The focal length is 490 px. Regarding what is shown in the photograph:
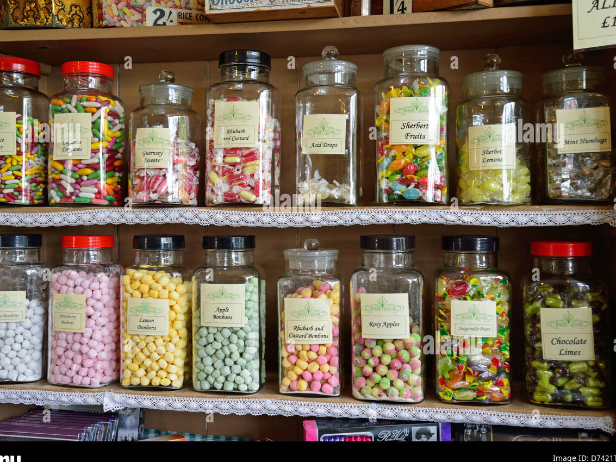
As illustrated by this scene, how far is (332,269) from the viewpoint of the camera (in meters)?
1.21

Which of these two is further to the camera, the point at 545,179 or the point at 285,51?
the point at 285,51

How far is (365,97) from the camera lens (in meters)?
1.36

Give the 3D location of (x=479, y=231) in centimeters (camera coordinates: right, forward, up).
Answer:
(46, 132, 0)

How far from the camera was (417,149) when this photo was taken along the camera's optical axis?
3.63 feet

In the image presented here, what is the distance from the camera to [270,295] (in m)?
1.39

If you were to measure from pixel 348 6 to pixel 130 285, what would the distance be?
0.95m

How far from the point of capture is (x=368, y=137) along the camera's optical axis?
1345mm

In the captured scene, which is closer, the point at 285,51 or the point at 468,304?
the point at 468,304

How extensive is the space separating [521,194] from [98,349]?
1.07 meters

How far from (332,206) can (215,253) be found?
0.32 meters

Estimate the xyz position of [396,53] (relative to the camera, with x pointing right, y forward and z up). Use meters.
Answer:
(0.21, 1.19, 0.43)

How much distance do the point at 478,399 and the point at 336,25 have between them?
2.98 feet

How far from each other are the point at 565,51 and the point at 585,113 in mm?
222

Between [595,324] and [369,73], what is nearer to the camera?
[595,324]

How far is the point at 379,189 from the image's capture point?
1151 millimetres

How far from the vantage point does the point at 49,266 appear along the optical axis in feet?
4.38

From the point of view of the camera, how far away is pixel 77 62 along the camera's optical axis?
4.04 feet

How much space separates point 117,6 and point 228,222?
626 millimetres

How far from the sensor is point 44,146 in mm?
1279

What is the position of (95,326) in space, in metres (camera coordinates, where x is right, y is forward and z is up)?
(-0.53, 1.19, -0.24)
